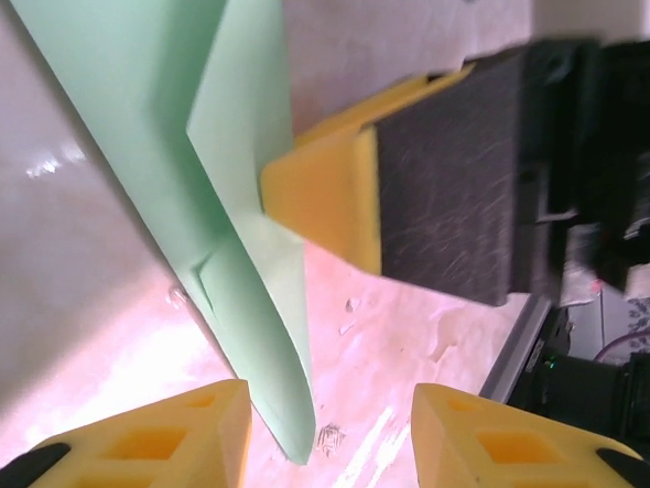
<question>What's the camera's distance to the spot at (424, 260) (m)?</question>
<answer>0.097</answer>
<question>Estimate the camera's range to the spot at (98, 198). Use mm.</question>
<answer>109</answer>
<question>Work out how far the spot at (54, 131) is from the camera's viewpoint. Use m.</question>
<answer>0.101</answer>
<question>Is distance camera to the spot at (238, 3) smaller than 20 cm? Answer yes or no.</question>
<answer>yes</answer>
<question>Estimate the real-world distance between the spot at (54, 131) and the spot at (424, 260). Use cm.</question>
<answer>9.0</answer>
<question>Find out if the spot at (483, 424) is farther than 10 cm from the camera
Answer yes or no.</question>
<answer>no</answer>
